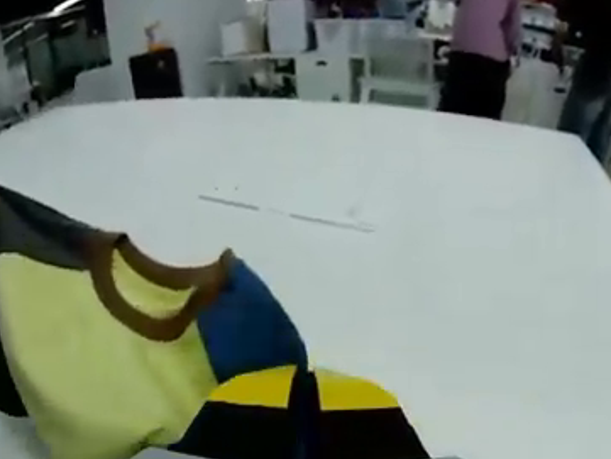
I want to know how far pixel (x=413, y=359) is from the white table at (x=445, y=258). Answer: 0.5 ft
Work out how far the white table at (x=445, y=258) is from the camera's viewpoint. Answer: 1.3 ft
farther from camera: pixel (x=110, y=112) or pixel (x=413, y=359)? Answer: Pixel (x=110, y=112)
